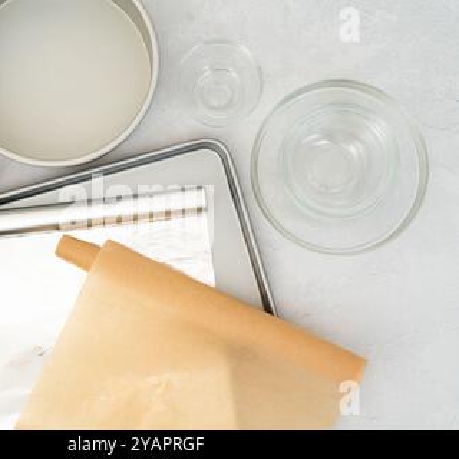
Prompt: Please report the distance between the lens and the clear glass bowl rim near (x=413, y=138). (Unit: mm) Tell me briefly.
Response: Depth: 895 millimeters.

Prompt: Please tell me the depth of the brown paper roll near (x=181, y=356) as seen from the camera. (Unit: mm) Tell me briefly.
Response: Close to 867 millimeters.

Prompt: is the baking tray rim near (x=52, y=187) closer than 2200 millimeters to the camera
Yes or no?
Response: Yes.

